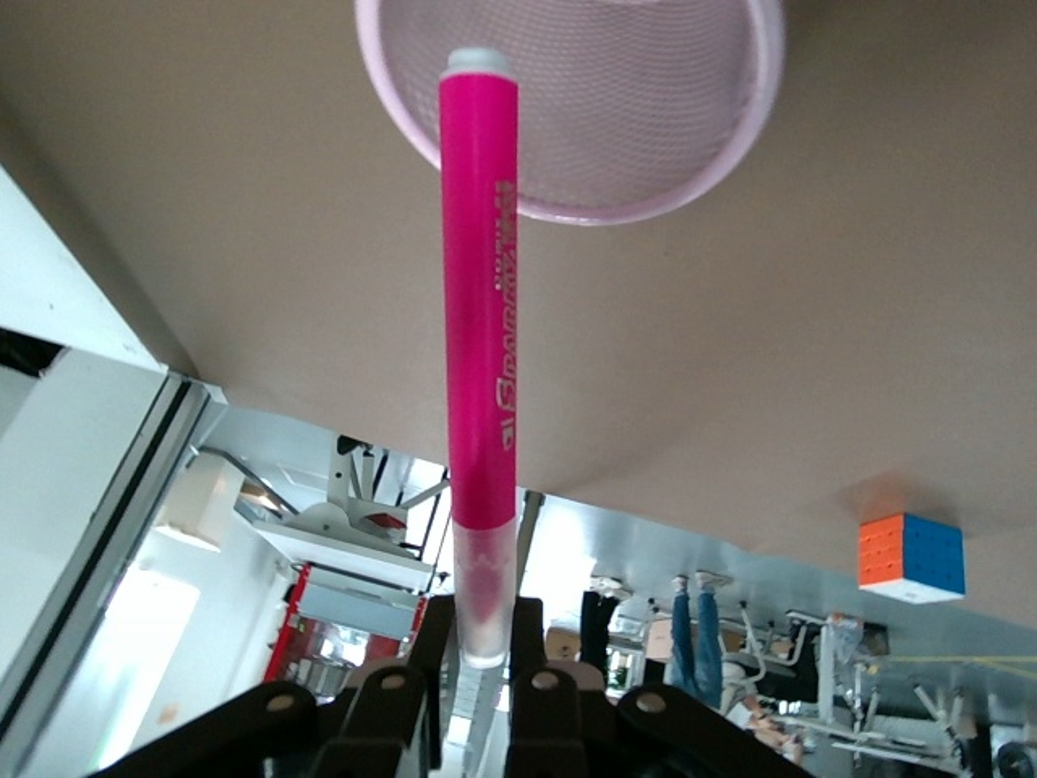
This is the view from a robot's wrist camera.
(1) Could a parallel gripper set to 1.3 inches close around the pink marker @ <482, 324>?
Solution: yes
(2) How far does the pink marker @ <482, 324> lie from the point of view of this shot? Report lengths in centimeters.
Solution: 11.8
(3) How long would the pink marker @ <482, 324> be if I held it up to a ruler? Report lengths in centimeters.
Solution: 12.9
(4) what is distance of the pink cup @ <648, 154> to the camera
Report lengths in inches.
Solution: 7.0
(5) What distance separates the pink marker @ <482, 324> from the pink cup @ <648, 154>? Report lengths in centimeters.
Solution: 9.3
